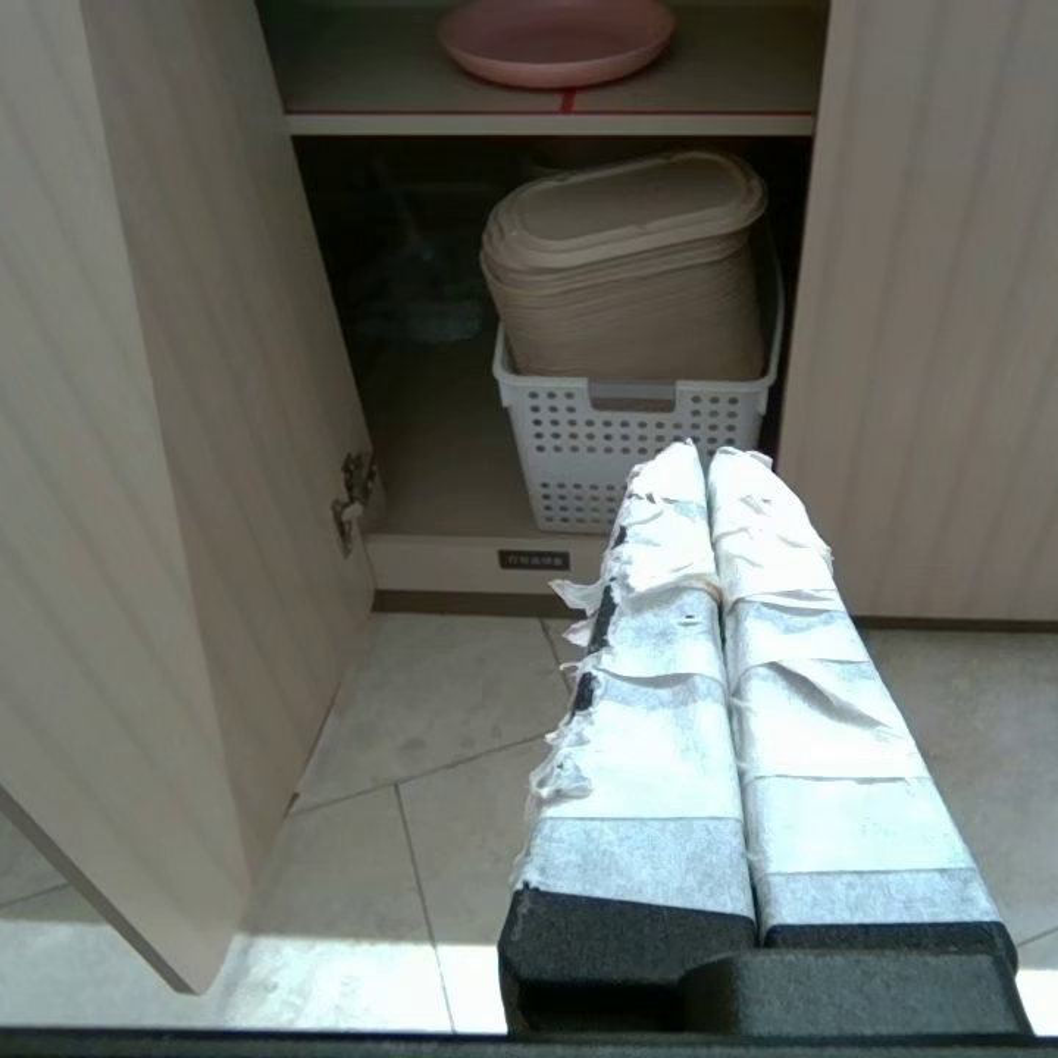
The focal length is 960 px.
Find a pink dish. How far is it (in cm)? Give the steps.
Pixel: (557, 41)
Opposite edges: (441, 46), (669, 46)
Apparent span = 669 - 441 = 228 px
Real span ~ 18.2 cm
Distance = focal length * real span / apparent span = 960 * 18.2 / 228 = 76.6 cm
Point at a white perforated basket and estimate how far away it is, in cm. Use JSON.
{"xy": [629, 425], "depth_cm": 86.9}
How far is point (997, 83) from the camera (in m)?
0.575
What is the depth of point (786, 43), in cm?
79.9
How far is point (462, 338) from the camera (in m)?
1.202
